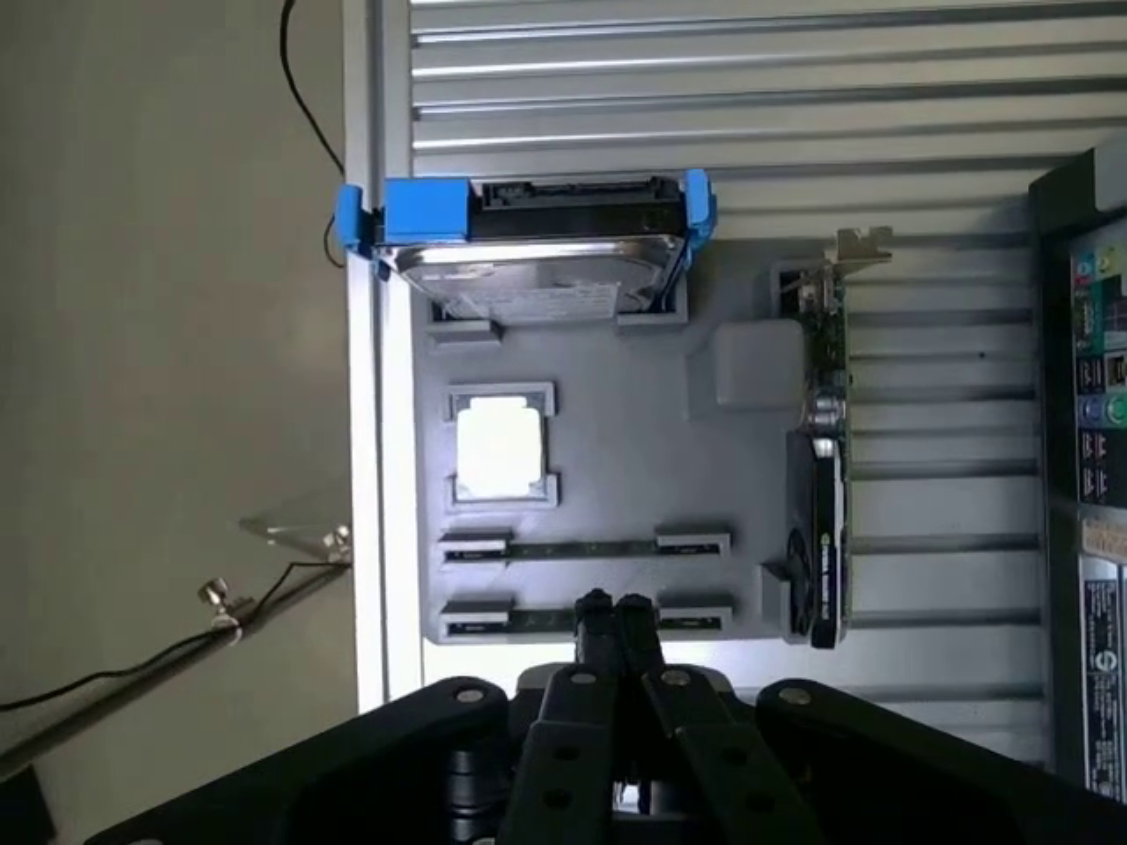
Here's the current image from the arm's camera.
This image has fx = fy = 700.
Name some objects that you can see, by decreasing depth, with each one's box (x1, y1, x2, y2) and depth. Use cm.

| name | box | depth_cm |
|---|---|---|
| gray plastic tray | [416, 243, 821, 643] | 35.2 |
| hard drive | [370, 171, 715, 326] | 21.4 |

